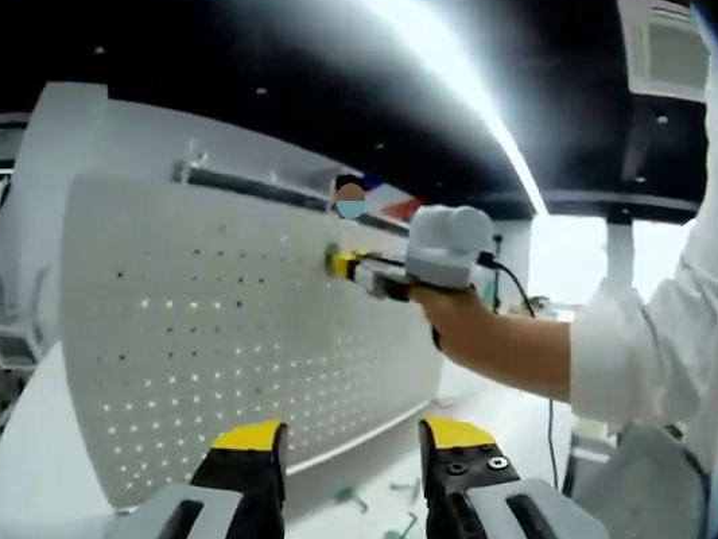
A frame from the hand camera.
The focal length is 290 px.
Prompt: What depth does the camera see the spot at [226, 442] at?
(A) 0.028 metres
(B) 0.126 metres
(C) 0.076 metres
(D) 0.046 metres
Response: (C) 0.076 metres

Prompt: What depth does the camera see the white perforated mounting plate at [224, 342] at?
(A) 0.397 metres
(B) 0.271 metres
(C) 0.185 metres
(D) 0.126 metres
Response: (B) 0.271 metres

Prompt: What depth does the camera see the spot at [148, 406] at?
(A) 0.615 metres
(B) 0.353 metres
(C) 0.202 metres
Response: (C) 0.202 metres

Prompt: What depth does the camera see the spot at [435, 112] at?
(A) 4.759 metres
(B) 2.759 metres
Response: (B) 2.759 metres

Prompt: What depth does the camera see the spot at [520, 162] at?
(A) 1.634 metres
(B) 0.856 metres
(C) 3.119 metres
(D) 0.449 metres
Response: (C) 3.119 metres

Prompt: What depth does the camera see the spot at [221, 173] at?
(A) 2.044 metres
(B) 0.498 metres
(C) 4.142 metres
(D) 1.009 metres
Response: (A) 2.044 metres

